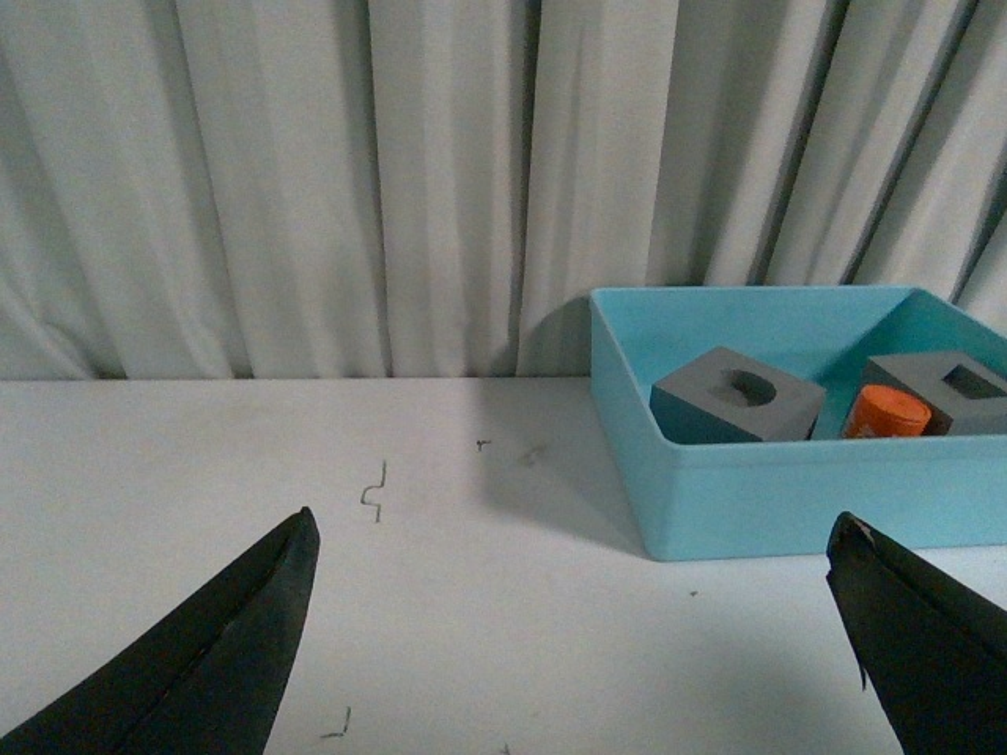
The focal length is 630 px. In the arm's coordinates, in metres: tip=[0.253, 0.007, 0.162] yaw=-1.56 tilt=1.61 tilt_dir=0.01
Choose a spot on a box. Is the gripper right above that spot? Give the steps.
Box: pixel (787, 489)
Where the gripper would land: below the image
Error right in the image ≈ 0.172 m
Error up in the image ≈ 0.231 m
Image right, in the arm's axes = (cos(yaw), sin(yaw)) = (cos(-1.56), sin(-1.56)) = (0.011, -1.000)
Image up, in the arm's axes = (-sin(yaw), cos(yaw)) = (1.000, 0.011)
Move = error right · image right + error up · image up = 0.172 · (0.011, -1.000) + 0.231 · (1.000, 0.011) = (0.233, -0.169) m
New position = tip + move = (0.253, 0.007) + (0.233, -0.169) = (0.486, -0.162) m
Length of the move = √(0.233² + (-0.169)²) = 0.288 m
Lined up (within 0.02 m)? 0.288 ≥ 0.02, so no
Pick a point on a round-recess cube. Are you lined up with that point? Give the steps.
Round-recess cube: pixel (738, 395)
Where the gripper would land: below the image
Error right in the image ≈ 0.171 m
Error up in the image ≈ 0.325 m
Image right, in the arm's axes = (cos(yaw), sin(yaw)) = (cos(-1.56), sin(-1.56)) = (0.011, -1.000)
Image up, in the arm's axes = (-sin(yaw), cos(yaw)) = (1.000, 0.011)
Move = error right · image right + error up · image up = 0.171 · (0.011, -1.000) + 0.325 · (1.000, 0.011) = (0.327, -0.167) m
New position = tip + move = (0.253, 0.007) + (0.327, -0.167) = (0.580, -0.160) m
Length of the move = √(0.327² + (-0.167)²) = 0.367 m
Lined up (within 0.02 m)? 0.367 ≥ 0.02, so no
